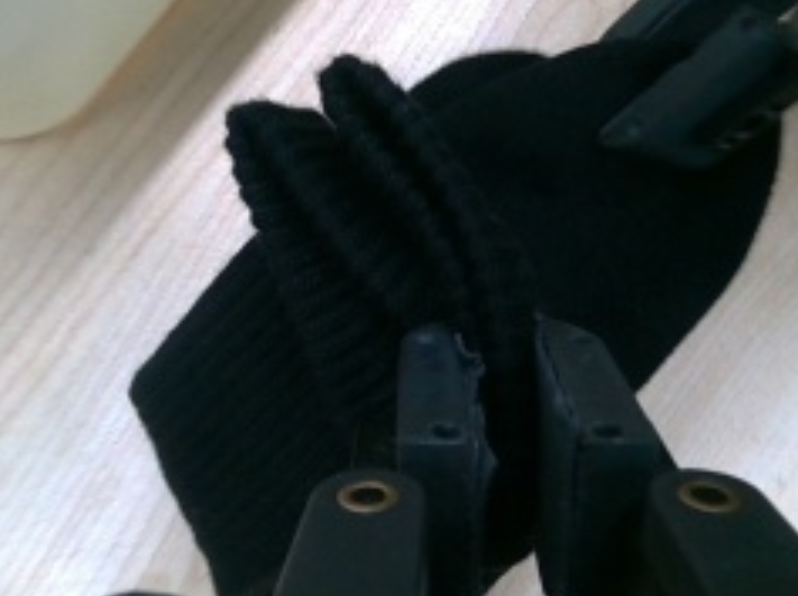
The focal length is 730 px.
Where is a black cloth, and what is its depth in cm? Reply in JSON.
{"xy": [449, 210], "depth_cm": 11.3}
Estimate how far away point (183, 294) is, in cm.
17.1
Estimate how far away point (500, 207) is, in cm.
13.6
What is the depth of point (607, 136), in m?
0.136
